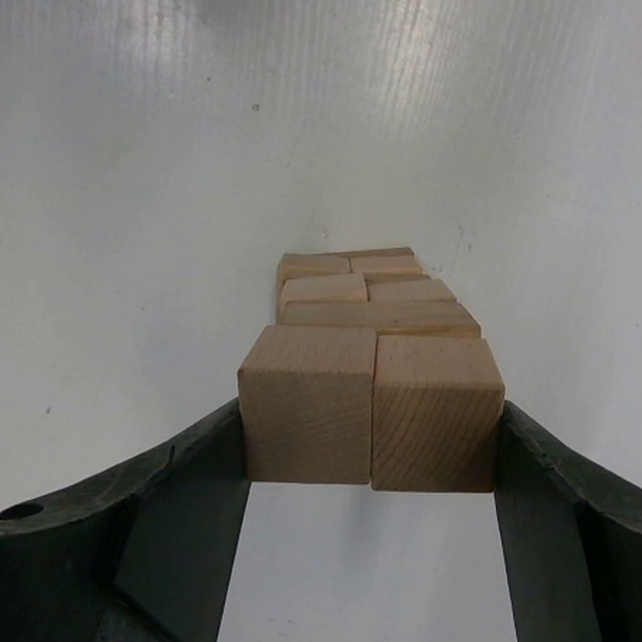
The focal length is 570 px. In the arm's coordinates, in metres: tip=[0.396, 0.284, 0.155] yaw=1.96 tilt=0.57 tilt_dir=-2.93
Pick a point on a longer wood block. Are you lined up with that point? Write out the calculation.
Longer wood block: at (389, 318)
Going straight down, the gripper lands at: (372, 410)
Error right in the image ≈ 0.007 m
Error up in the image ≈ 0.018 m
Image right, in the arm's axes = (cos(yaw), sin(yaw)) = (cos(1.96), sin(1.96)) = (-0.379, 0.925)
Image up, in the arm's axes = (-sin(yaw), cos(yaw)) = (-0.925, -0.379)
Move = error right * image right + error up * image up = 0.007 * (-0.379, 0.925) + 0.018 * (-0.925, -0.379) = (-0.019, 0.000) m
Target = tip + move = (0.396, 0.284) + (-0.019, 0.000) = (0.377, 0.284) m
Length of the move = sqrt((-0.019)^2 + 0.000^2) = 0.019 m
Lined up (within 0.02 m)? 0.019 < 0.02, so yes
